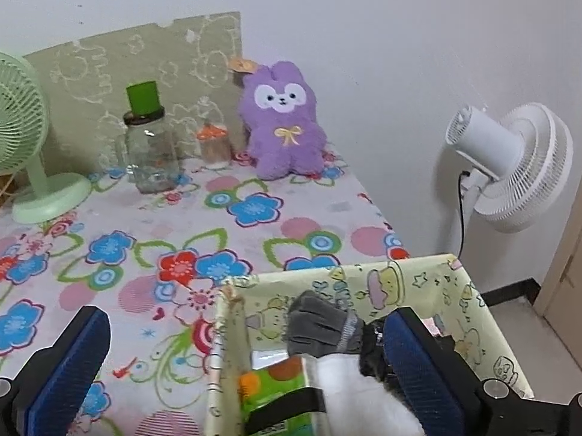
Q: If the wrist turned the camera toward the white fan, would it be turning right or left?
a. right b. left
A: a. right
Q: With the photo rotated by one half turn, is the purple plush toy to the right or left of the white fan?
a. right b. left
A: a. right
